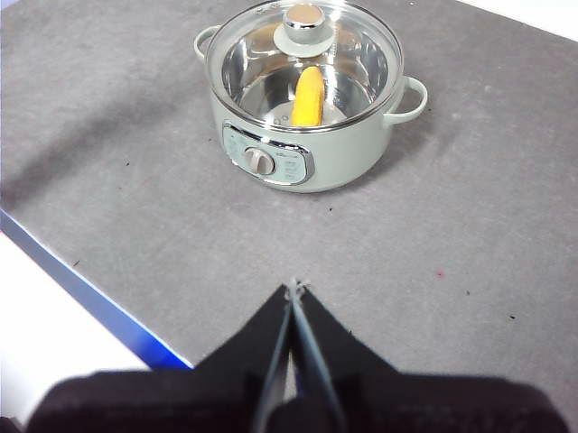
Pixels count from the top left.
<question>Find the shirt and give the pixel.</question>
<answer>not visible</answer>
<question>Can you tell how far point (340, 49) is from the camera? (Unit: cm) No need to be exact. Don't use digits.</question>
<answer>fifty-five centimetres</answer>
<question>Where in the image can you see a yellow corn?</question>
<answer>(307, 96)</answer>
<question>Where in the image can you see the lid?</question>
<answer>(304, 54)</answer>
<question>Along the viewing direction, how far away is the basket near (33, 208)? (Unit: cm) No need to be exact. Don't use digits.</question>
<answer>no basket in view</answer>
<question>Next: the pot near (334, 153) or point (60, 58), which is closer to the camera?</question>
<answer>the pot near (334, 153)</answer>
